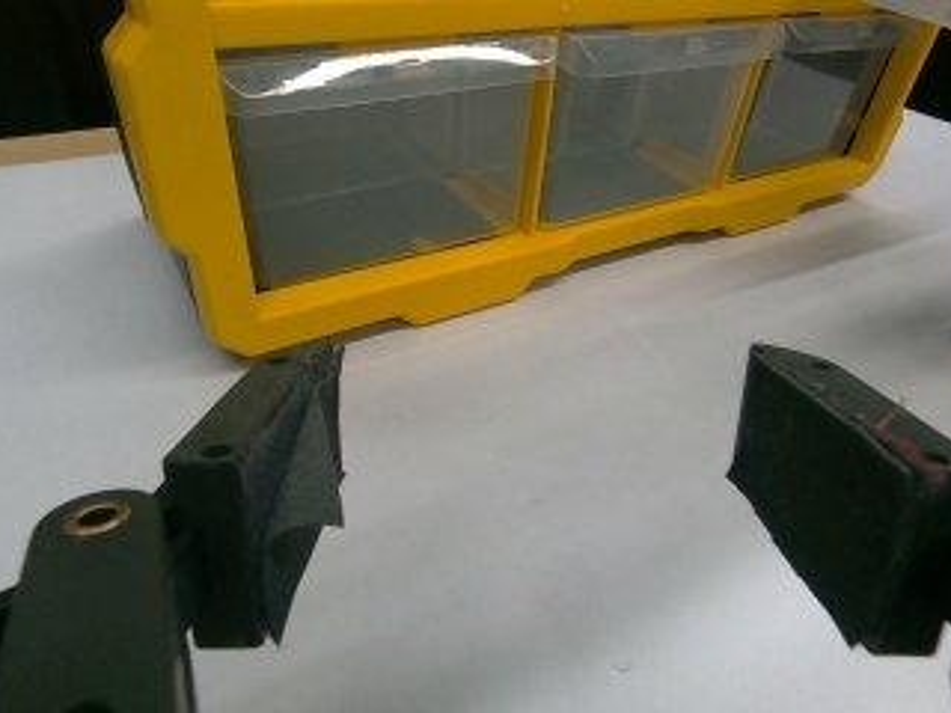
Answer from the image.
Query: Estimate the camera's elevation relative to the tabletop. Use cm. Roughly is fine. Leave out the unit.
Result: 16
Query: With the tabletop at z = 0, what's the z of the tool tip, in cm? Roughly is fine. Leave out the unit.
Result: 8
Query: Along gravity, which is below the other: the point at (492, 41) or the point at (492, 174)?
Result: point at (492, 174)
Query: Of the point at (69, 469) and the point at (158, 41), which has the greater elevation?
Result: point at (158, 41)
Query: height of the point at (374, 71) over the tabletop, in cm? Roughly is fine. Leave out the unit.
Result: 10
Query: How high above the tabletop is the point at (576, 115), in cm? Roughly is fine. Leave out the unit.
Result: 7
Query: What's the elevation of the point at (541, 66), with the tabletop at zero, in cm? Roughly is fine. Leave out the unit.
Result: 10
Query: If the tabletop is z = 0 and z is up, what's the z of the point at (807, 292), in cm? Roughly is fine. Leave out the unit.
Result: 0
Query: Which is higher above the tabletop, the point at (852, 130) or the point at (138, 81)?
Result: point at (138, 81)
